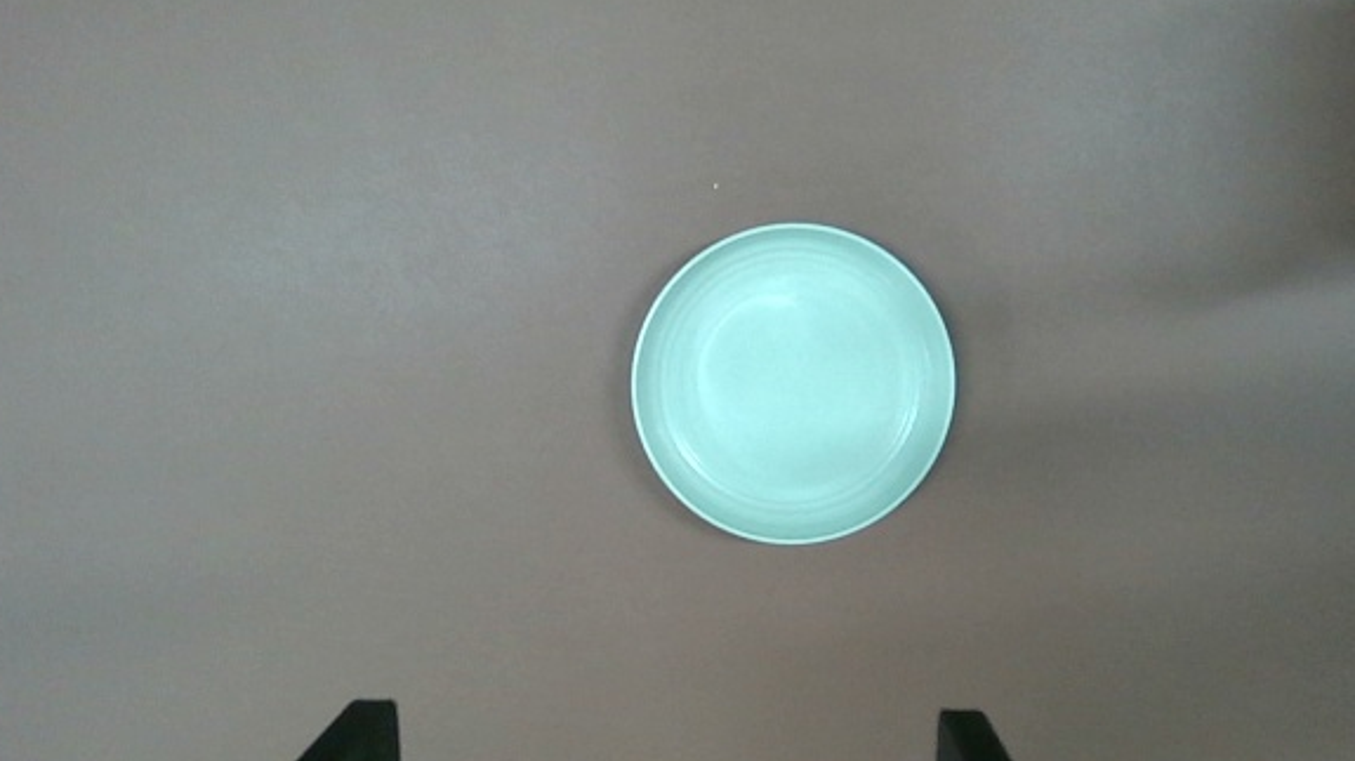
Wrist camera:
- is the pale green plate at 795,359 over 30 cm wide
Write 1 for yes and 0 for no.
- 0
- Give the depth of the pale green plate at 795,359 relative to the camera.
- From the viewpoint of this photo, the pale green plate at 795,359 is 0.535 m away.
